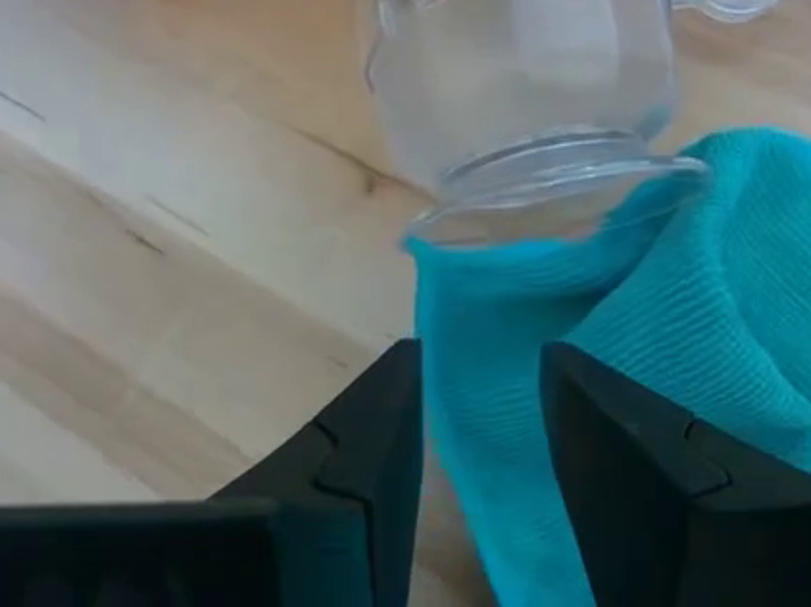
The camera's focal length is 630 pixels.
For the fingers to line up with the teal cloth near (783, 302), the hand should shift 7.1 cm right.
